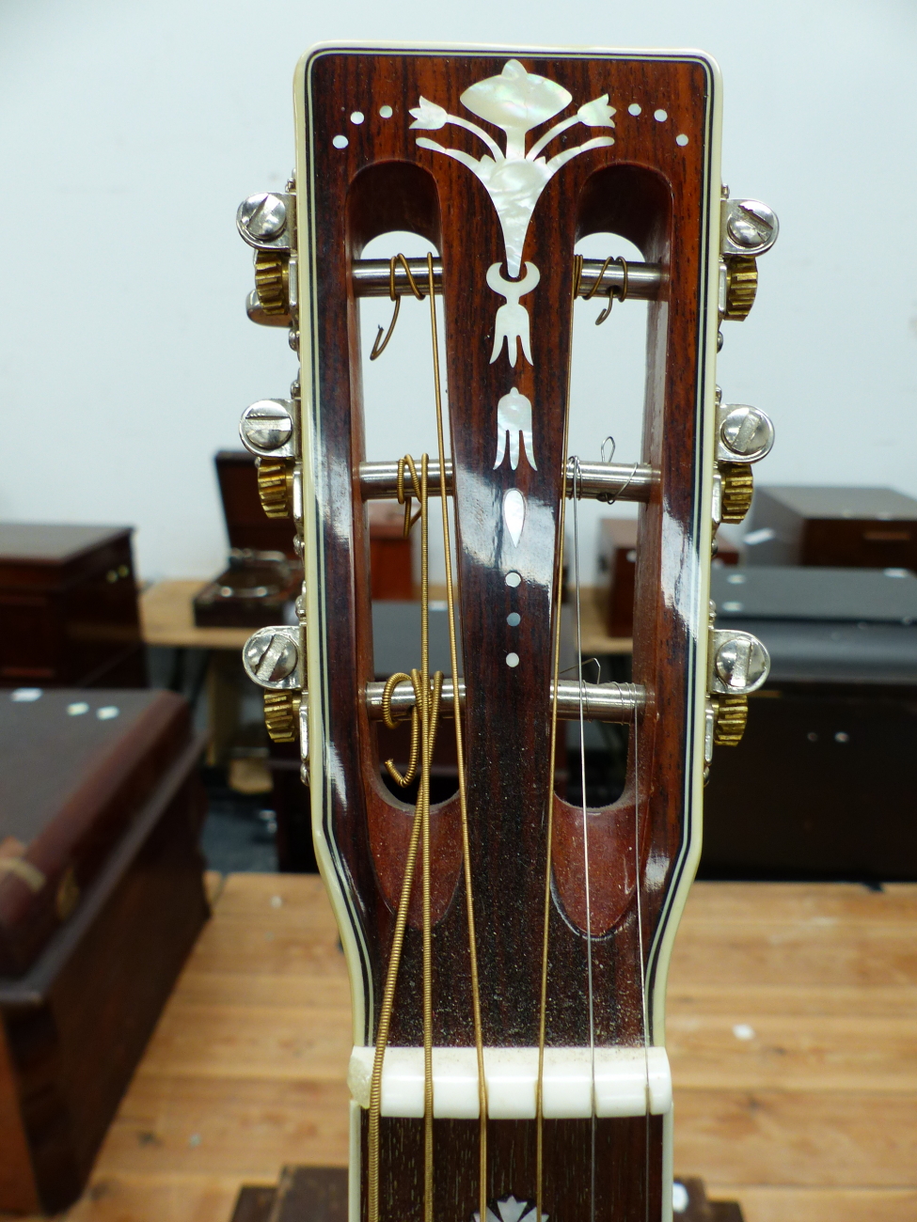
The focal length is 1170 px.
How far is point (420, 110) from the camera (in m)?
0.203
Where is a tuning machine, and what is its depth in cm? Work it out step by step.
Position in the image: (742, 253)
Endpoints: (720, 342), (750, 199)
Span in pixels = sqrt((750 - 720)**2 + (342 - 199)**2) = 146 px
Real span ~ 2.6 cm
Distance = focal length * real span / span in pixels = 1170 * 2.6 / 146 = 20.8 cm
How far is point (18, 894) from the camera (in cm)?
28.8
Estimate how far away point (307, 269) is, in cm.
20.5
